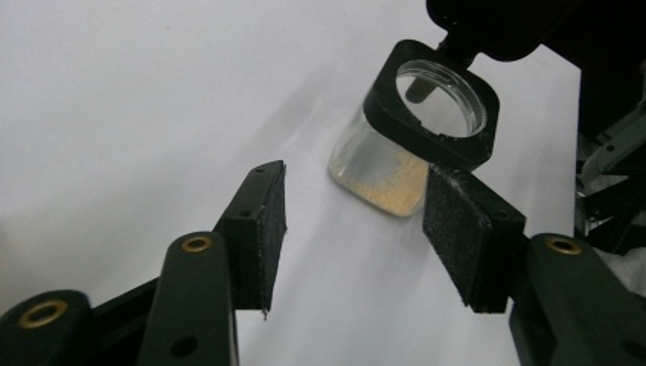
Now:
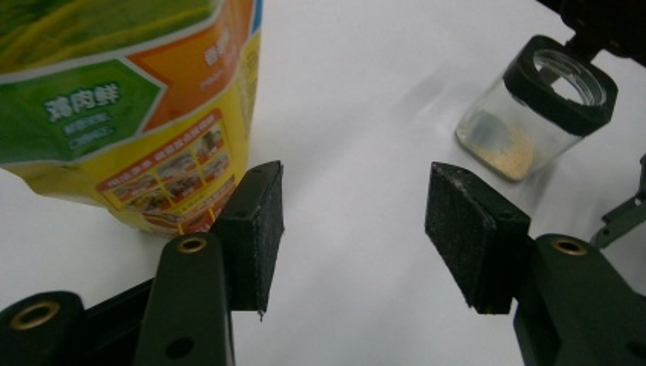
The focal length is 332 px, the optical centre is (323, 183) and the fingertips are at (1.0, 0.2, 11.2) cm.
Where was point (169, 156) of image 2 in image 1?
out of view
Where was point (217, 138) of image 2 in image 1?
out of view
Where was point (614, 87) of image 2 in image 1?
[495, 102]
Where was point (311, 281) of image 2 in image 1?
out of view
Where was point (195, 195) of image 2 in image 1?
out of view
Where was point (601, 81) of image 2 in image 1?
[480, 95]
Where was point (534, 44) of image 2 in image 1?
[398, 55]
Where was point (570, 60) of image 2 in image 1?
[445, 69]
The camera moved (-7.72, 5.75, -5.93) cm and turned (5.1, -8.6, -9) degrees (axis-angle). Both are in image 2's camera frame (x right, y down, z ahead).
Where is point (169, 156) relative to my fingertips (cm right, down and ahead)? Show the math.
Match in image 1: out of view, so can't triangulate
Depth by eye ≈ 12.4 cm
Right of the camera = (x - centre x) · depth / focal length = (169 - 323) · 12.4 / 332 = -5.8 cm
Down from the camera = (y - centre y) · depth / focal length = (156 - 183) · 12.4 / 332 = -1.0 cm
Offset = (right, down, depth) - fingertips = (-5.8, -1.0, 12.4) - (1.0, 0.2, 11.2) = (-6.8, -1.2, 1.2) cm
Would closing now pinch that exact spot? no
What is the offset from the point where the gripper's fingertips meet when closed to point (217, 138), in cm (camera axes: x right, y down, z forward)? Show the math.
Match in image 1: out of view, so can't triangulate
Depth by eye ≈ 14.0 cm
Right of the camera = (x - centre x) · depth / focal length = (217 - 323) · 14.0 / 332 = -4.5 cm
Down from the camera = (y - centre y) · depth / focal length = (138 - 183) · 14.0 / 332 = -1.9 cm
Offset = (right, down, depth) - fingertips = (-4.5, -1.9, 14.0) - (1.0, 0.2, 11.2) = (-5.5, -2.1, 2.8) cm
Would closing now pinch that exact spot? no
